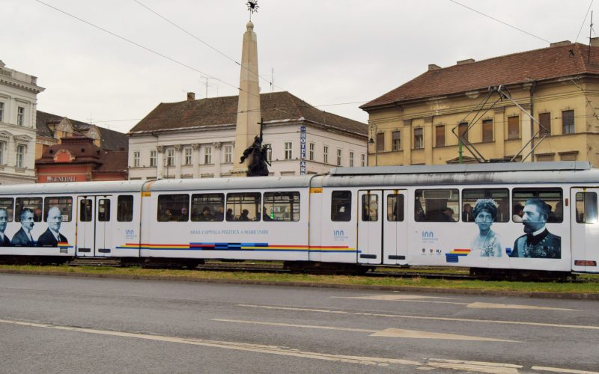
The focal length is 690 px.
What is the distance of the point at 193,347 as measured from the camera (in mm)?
7699

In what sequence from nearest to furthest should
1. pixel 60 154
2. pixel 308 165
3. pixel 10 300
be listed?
pixel 10 300 < pixel 308 165 < pixel 60 154

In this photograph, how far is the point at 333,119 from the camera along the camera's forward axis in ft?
219

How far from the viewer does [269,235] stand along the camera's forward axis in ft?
67.3

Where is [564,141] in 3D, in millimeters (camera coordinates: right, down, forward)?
(15607, -2671, 40562)

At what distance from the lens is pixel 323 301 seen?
41.0ft

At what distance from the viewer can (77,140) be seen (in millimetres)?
74438

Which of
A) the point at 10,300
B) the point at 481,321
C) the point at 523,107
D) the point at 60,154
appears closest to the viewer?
the point at 481,321

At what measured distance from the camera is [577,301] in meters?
12.8

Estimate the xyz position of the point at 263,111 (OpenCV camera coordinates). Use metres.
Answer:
(-3.32, -6.95, 62.94)

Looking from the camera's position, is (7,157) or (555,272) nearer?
(555,272)

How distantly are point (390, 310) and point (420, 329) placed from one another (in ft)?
6.79

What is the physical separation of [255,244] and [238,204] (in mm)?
1423

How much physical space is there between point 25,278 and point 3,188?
26.1ft

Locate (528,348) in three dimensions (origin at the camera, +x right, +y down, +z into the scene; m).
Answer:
(2.51, 1.77, 7.53)

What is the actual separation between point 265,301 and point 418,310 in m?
2.94

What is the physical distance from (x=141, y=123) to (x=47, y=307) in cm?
6006

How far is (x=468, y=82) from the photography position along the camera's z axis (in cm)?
4562

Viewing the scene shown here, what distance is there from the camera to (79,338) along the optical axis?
841cm

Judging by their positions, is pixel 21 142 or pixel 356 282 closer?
pixel 356 282

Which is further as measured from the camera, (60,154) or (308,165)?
(60,154)

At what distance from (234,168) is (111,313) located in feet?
75.5

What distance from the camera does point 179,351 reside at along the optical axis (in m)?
7.49
